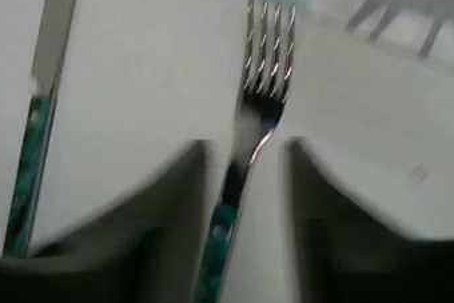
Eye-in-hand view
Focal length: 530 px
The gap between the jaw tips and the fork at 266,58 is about 106 millimeters.
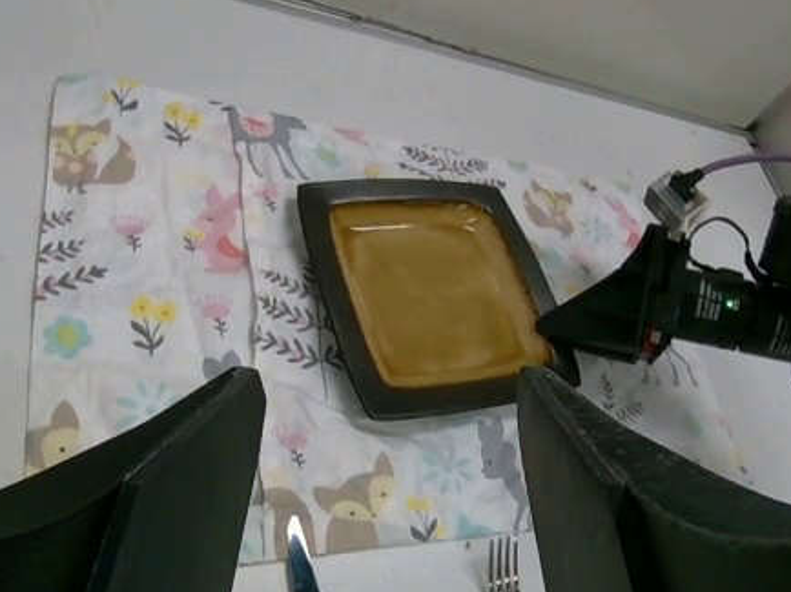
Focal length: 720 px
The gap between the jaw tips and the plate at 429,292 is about 399 millimeters.
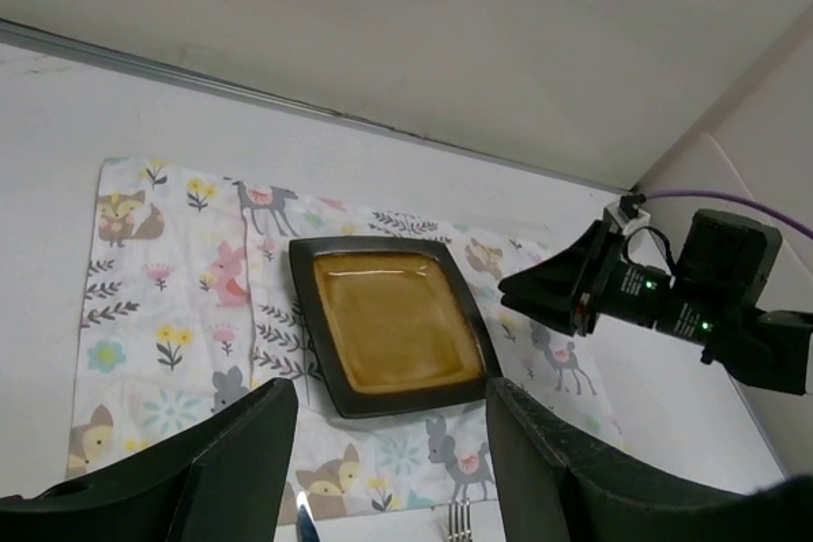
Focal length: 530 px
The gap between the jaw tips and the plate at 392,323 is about 391 millimeters.
